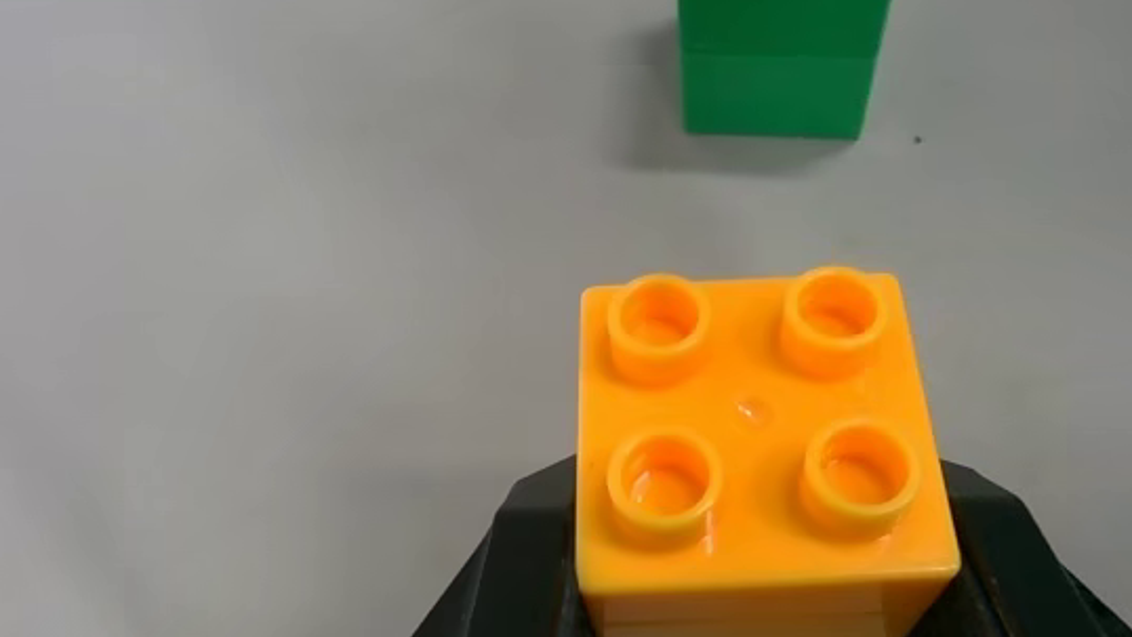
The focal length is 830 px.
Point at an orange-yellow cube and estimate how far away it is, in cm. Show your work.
Position in the image: (758, 465)
Endpoints: (577, 487), (939, 470)
Size in the image = sqrt((939 - 577)^2 + (487 - 470)^2) = 362 px
Physical size ≈ 3.2 cm
Depth = focal length * physical size / size in the image = 830 * 3.2 / 362 = 7.3 cm
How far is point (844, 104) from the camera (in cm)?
14.3
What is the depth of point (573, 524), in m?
0.078
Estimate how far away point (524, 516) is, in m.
0.078
